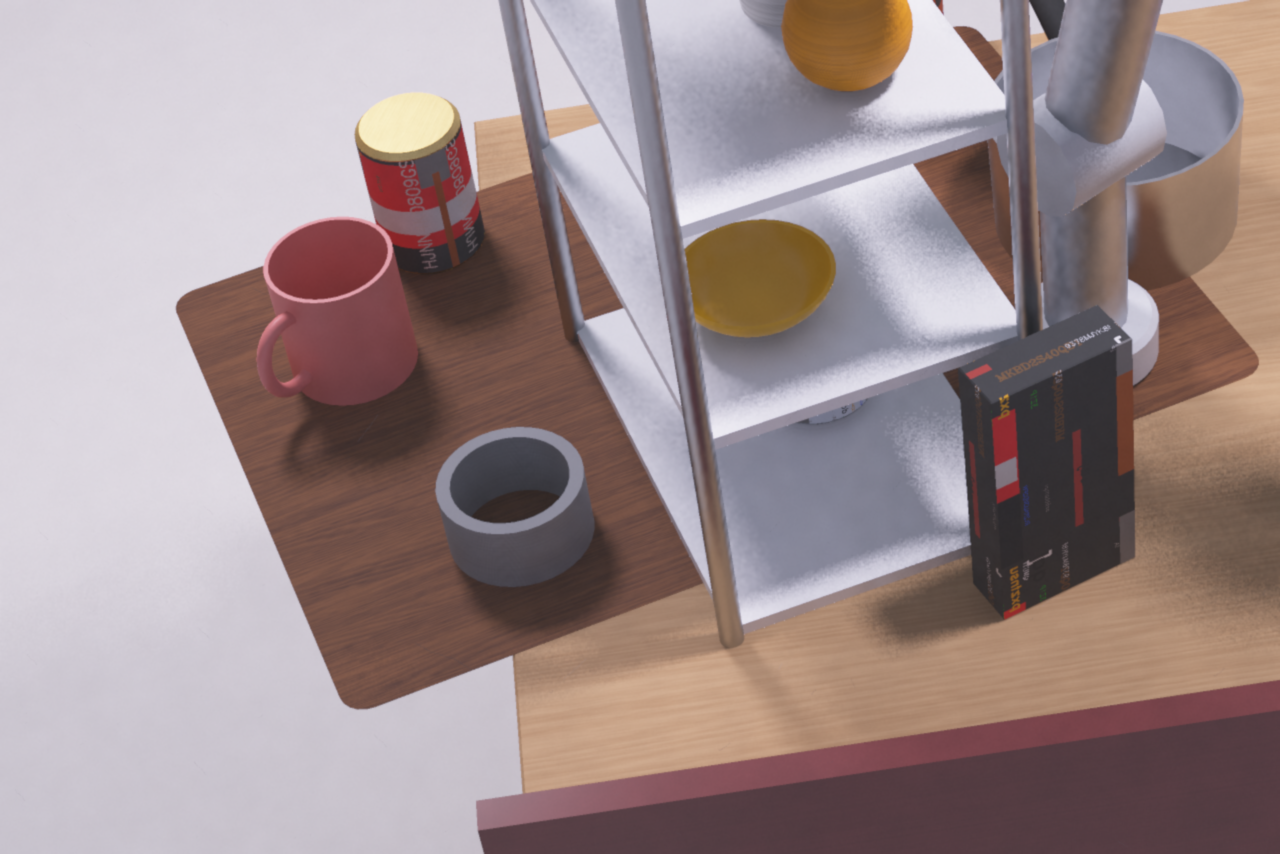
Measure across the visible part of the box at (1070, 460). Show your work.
True size ≈ 10.2 cm
Endpoints: (965, 468), (1133, 456)
Apparent size = sqrt((1133 - 965)^2 + (468 - 456)^2) = 168 px
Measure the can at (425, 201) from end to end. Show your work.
True size ≈ 12.7 cm
Endpoints: (399, 94), (443, 271)
Apparent size = sqrt((443 - 399)^2 + (271 - 94)^2) = 182 px
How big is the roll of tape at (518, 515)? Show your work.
True size ≈ 10.5 cm
Endpoints: (497, 430), (535, 583)
Apparent size = sqrt((535 - 497)^2 + (583 - 430)^2) = 158 px
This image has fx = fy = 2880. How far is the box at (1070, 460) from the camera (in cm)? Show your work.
Distance from the camera = focal length * true size / apparent size = 2880 * 10.2 / 168 = 174.9 cm
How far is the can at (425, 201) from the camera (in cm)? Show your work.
Distance from the camera = focal length * true size / apparent size = 2880 * 12.7 / 182 = 201.0 cm
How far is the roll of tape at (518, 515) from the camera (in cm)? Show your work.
Distance from the camera = focal length * true size / apparent size = 2880 * 10.5 / 158 = 191.4 cm
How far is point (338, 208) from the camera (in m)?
3.086
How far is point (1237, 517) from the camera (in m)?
1.766
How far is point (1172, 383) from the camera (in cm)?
185.7
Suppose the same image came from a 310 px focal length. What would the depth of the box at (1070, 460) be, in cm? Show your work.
Distance from the camera = focal length * true size / apparent size = 310 * 10.2 / 168 = 18.8 cm
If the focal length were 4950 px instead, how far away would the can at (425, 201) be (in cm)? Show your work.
Distance from the camera = focal length * true size / apparent size = 4950 * 12.7 / 182 = 345.4 cm
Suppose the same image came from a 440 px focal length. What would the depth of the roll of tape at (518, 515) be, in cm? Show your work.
Distance from the camera = focal length * true size / apparent size = 440 * 10.5 / 158 = 29.2 cm
